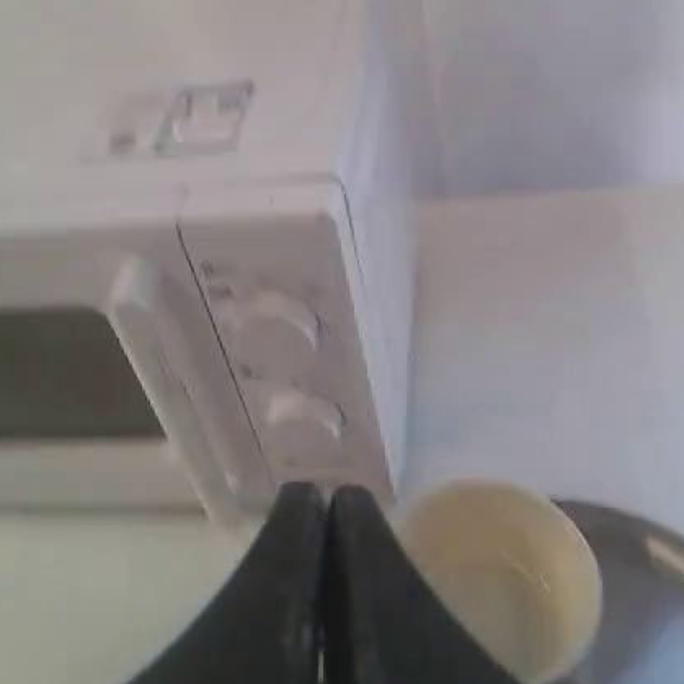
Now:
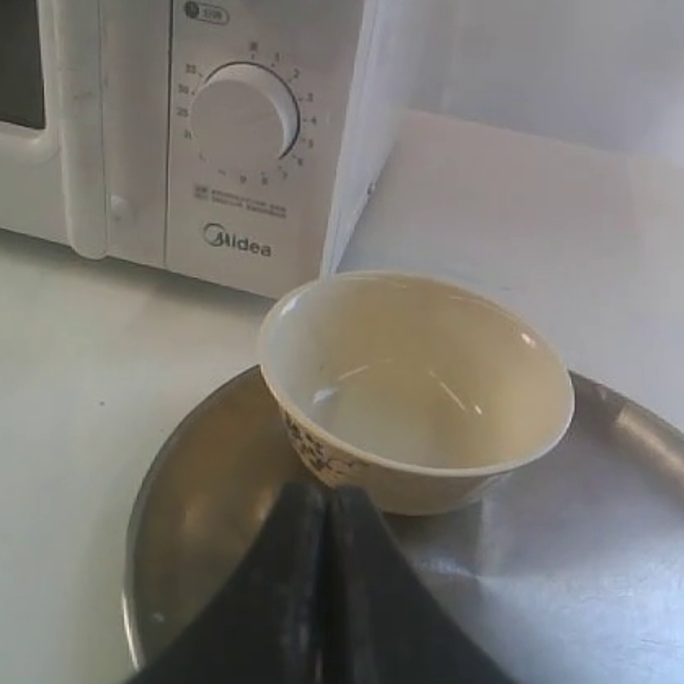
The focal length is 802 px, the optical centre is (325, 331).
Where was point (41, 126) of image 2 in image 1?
[164, 438]
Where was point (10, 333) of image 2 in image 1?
[191, 594]
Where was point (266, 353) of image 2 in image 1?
hidden
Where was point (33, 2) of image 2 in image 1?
[133, 381]
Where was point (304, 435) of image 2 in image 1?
hidden
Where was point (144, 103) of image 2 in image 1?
[232, 428]
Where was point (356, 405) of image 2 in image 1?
[450, 589]
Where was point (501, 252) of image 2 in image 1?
[531, 368]
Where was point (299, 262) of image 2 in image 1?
[375, 484]
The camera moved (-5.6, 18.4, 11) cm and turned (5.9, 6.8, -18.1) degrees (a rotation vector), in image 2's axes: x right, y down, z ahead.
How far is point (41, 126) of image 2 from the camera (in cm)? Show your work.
In image 1: (164, 438)
Lens distortion: small
Corrected for the turn = (164, 438) rotated by (-5.9, -6.8, 18.1) degrees = (20, 453)
Shift in y = 453 - 126 = 327 px
Pixels from centre = 453 - 331 = 122 px
Depth = (focal length * move down - pixels from centre * move ahead) / shift = (802 * 18.4 - 122 * 11) / 327 = (14756.8 - 1342) / 327 = 13414.8 / 327 = 41.0 cm
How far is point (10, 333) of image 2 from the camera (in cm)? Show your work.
In image 1: (191, 594)
Lens distortion: small
Corrected for the turn = (191, 594) rotated by (-5.9, -6.8, 18.1) degrees = (-10, 623)
Shift in y = 623 - 333 = 290 px
Pixels from centre = 623 - 331 = 292 px
Depth = (focal length * move down - pixels from centre * move ahead) / shift = (802 * 18.4 - 292 * 11) / 290 = (14756.8 - 3212) / 290 = 11544.8 / 290 = 39.8 cm
